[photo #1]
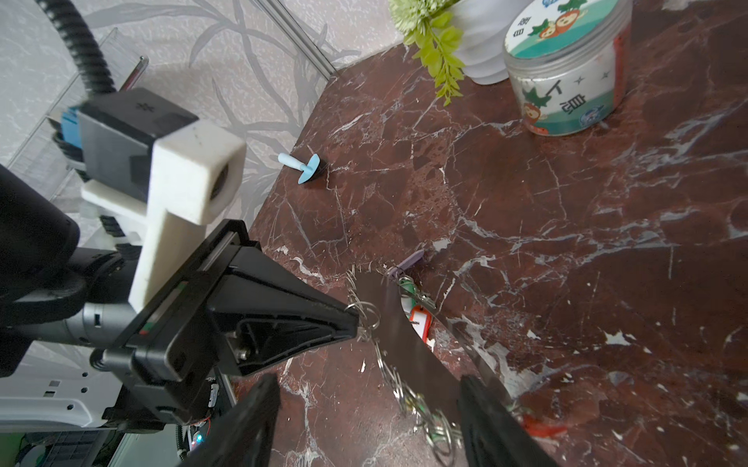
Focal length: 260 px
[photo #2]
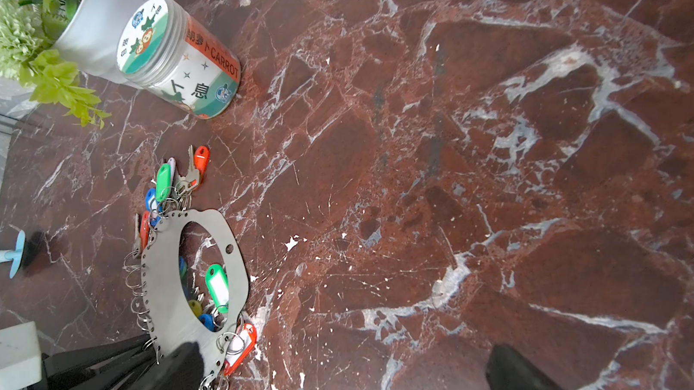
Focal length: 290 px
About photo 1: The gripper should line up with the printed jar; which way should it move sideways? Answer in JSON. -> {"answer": "right"}
